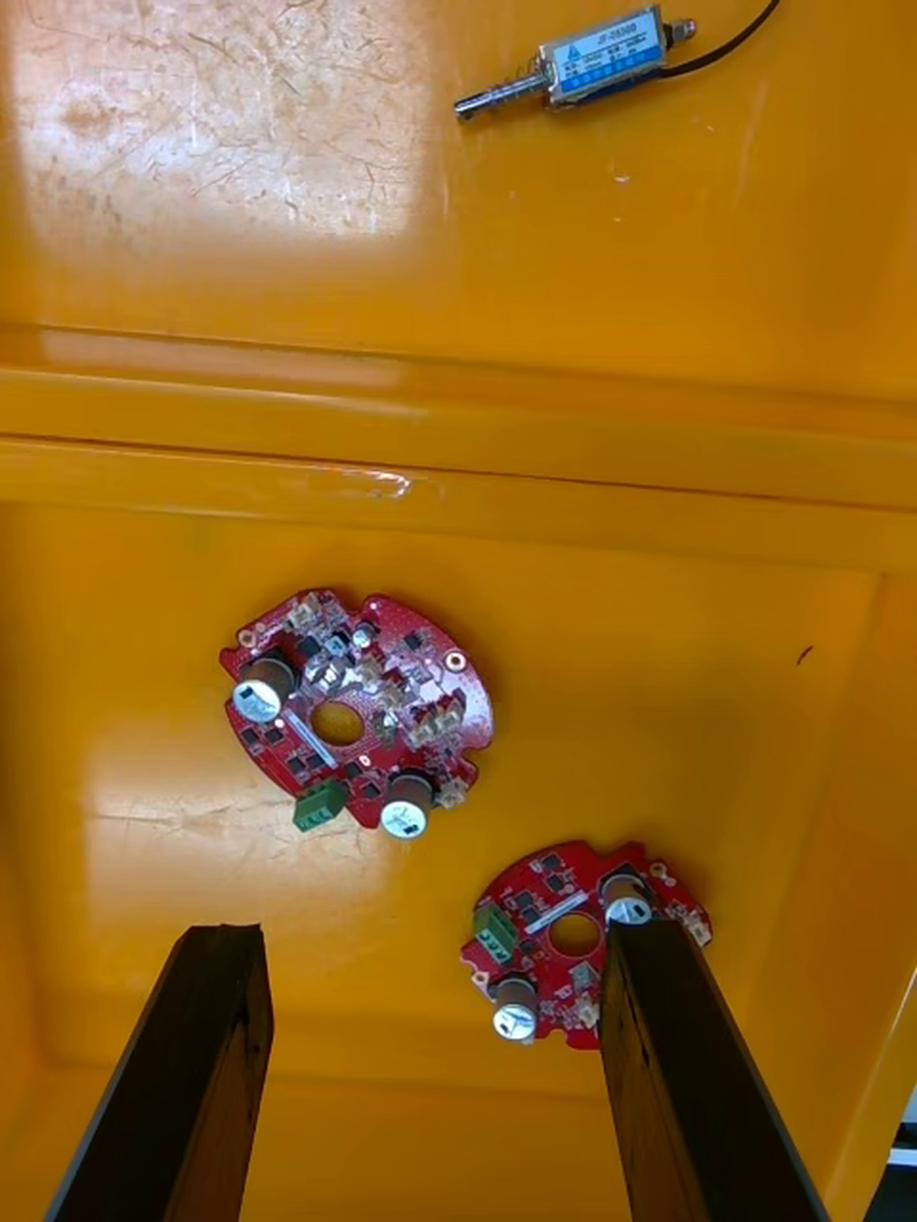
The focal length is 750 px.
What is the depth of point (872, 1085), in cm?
23.3
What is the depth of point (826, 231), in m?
0.21
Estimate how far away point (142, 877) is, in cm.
29.1
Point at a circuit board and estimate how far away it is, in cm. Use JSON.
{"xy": [415, 701], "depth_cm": 24.9}
